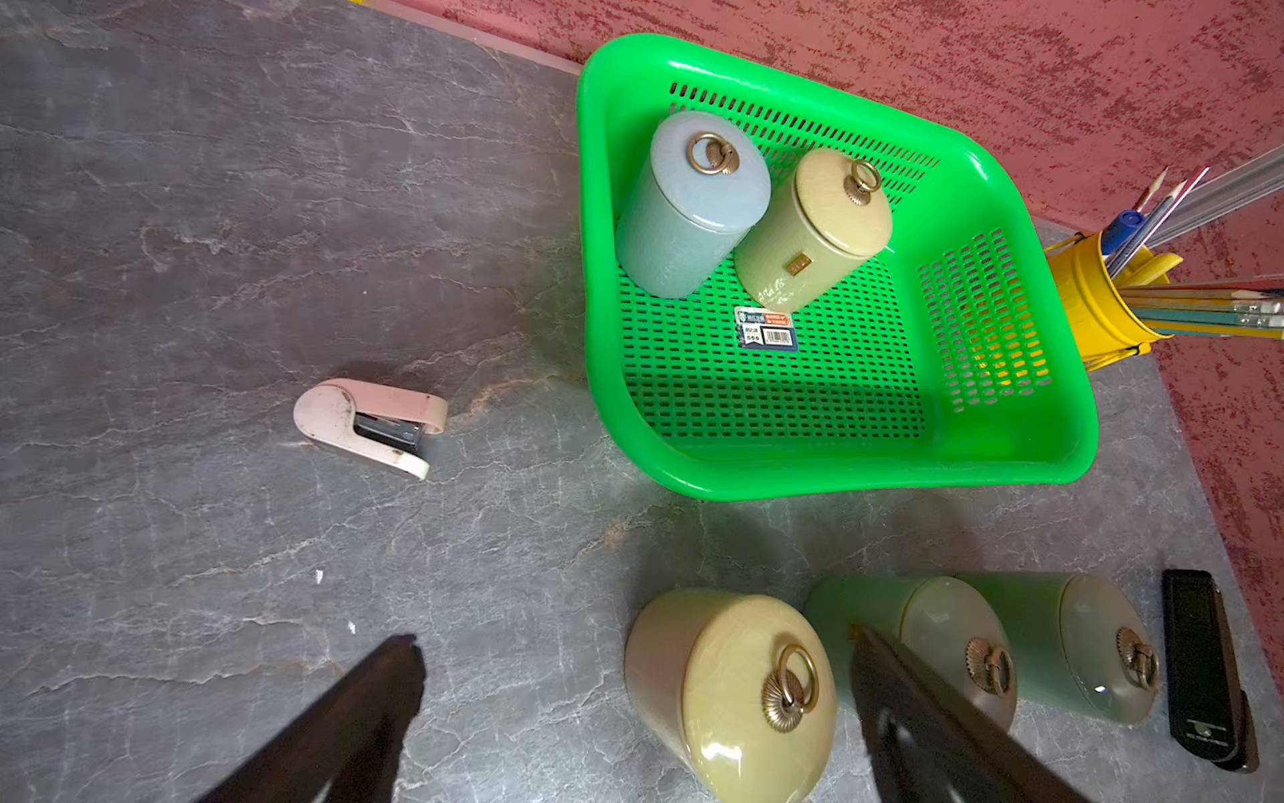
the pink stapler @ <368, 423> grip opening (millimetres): 37
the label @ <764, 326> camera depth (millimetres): 365
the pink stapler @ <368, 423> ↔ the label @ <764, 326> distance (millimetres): 283
